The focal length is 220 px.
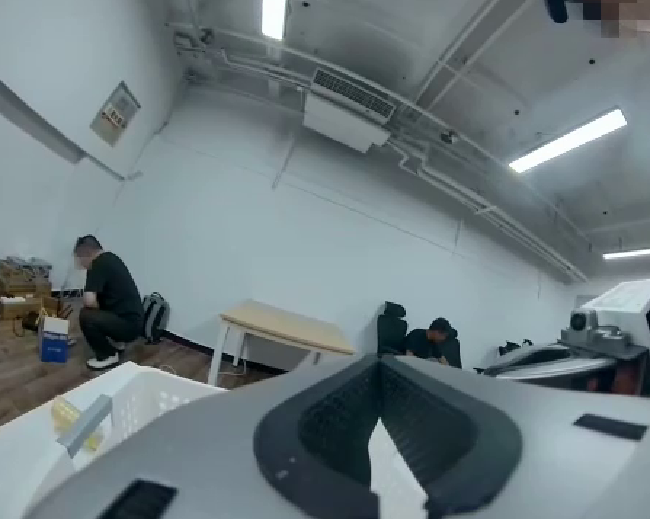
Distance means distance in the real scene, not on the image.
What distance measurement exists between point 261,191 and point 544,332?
577.5 cm

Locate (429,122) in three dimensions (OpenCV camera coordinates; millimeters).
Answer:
(1276, -1778, 2306)

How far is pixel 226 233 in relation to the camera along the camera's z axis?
2449 millimetres

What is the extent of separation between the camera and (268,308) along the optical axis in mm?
2210

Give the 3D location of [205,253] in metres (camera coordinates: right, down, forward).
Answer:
(-1.333, -0.057, 2.400)

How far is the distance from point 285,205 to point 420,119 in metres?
2.022

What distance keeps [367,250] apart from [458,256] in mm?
1459

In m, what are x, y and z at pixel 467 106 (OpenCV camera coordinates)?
(1.638, -1.879, 1.943)

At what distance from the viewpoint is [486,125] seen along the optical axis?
6.709 feet

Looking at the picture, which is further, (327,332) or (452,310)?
(452,310)

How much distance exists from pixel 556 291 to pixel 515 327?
72.21 inches

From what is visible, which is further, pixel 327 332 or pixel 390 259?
pixel 390 259

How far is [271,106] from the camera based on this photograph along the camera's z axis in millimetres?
2612

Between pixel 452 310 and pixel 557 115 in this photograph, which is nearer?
pixel 557 115

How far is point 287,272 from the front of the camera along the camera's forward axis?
2.523 m

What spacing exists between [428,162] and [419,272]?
4.731 ft

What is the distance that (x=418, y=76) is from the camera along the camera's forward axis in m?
1.777

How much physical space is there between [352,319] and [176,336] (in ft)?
6.648

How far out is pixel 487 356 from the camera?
2.791 m

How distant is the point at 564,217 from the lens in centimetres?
201.0

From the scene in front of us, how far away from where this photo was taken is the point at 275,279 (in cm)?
250.1
